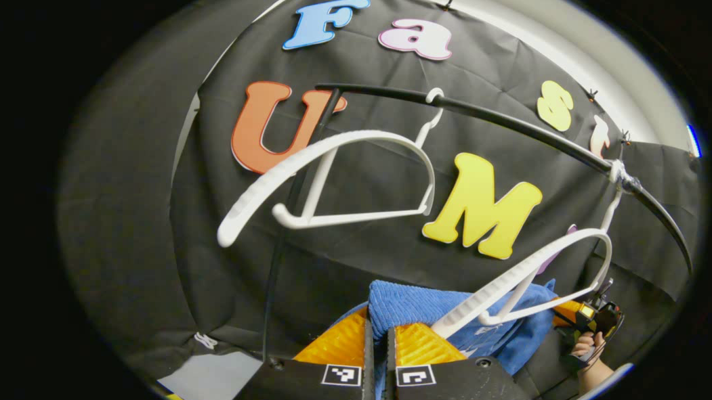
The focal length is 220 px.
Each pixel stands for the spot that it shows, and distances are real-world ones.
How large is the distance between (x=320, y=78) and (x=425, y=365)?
0.635m

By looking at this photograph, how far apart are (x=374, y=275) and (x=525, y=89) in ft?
2.755

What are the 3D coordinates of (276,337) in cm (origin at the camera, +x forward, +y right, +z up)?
(73.3, -37.9, -67.7)

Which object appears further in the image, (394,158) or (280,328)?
(280,328)

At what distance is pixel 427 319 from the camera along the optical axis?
0.342 ft

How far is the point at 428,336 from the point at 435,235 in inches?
18.67

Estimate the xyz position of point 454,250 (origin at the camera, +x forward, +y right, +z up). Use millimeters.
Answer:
(537, 271, -158)

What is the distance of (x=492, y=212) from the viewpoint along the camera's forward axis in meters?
0.500

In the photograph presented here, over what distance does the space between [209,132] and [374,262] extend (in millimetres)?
645

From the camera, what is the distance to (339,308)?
2.053 ft

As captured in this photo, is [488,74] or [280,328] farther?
[280,328]

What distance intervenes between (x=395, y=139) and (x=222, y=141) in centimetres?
55.1

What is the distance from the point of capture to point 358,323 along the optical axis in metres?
0.106

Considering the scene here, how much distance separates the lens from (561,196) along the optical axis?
47.4 centimetres

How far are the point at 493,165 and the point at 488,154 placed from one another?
0.037 meters

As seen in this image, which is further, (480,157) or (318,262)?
(318,262)

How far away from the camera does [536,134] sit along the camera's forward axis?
0.153m

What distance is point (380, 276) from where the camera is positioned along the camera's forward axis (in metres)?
0.569

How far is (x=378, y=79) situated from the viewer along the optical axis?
1.614 ft

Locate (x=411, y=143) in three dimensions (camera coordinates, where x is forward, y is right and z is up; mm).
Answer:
(211, 56, 67)

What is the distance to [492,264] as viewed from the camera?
1.770ft
